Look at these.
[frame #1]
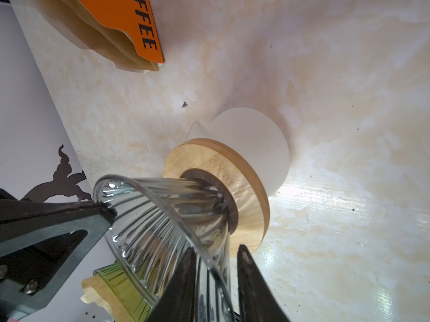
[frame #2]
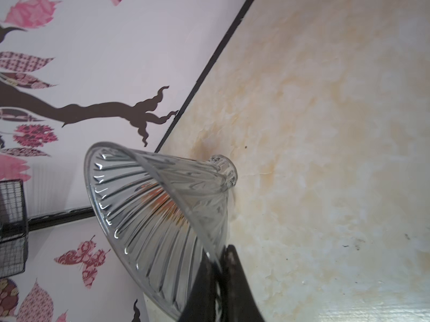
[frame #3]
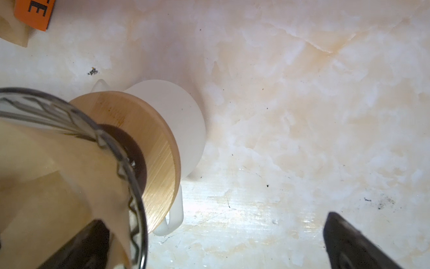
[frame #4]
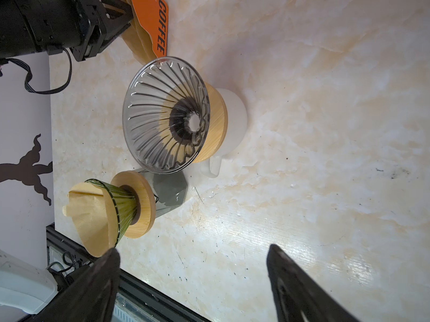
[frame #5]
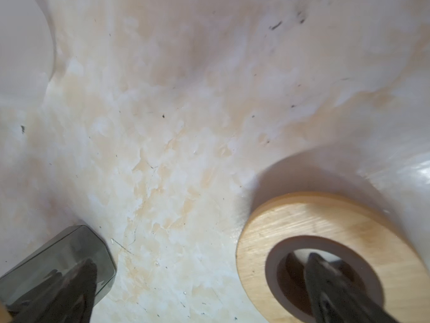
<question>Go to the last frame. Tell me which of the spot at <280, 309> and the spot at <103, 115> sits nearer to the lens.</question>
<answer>the spot at <280, 309></answer>
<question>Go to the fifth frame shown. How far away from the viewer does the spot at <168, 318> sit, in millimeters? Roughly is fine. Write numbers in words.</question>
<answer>two hundred fifty-three millimetres</answer>
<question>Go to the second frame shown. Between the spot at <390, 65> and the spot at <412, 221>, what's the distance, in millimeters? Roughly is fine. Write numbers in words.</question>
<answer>one hundred seventy-two millimetres</answer>
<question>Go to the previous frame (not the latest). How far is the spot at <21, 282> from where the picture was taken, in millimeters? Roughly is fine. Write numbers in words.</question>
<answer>two hundred eighty-four millimetres</answer>
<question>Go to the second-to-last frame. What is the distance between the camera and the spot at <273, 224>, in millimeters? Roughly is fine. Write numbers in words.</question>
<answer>two hundred ninety-five millimetres</answer>
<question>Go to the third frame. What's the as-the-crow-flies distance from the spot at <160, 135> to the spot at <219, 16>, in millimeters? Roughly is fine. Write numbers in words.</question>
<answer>one hundred thirty-seven millimetres</answer>
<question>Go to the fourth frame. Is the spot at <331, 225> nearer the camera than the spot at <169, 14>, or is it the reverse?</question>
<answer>the spot at <331, 225></answer>
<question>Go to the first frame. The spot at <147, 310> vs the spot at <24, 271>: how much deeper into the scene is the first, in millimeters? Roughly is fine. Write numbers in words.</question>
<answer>eighty-two millimetres</answer>
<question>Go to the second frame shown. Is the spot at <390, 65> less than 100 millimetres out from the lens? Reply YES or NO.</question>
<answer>NO</answer>
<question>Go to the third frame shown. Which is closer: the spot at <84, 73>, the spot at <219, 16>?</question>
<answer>the spot at <219, 16></answer>
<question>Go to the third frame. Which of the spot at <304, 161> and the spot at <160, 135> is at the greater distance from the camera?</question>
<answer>the spot at <304, 161></answer>
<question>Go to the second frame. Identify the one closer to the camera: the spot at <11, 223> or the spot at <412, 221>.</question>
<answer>the spot at <412, 221></answer>
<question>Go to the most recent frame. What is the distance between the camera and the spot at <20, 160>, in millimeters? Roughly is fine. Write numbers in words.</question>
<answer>two hundred eighty-three millimetres</answer>
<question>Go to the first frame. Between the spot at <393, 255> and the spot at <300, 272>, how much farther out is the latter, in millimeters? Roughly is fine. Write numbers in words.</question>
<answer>seventy-four millimetres</answer>
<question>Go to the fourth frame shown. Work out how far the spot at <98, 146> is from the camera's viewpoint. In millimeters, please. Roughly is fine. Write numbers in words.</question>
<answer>four hundred fifty-seven millimetres</answer>
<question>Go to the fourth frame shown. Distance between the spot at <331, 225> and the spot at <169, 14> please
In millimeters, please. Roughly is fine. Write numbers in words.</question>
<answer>four hundred thirty-one millimetres</answer>
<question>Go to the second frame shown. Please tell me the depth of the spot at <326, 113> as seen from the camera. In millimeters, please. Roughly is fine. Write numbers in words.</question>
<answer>two hundred fifty-seven millimetres</answer>
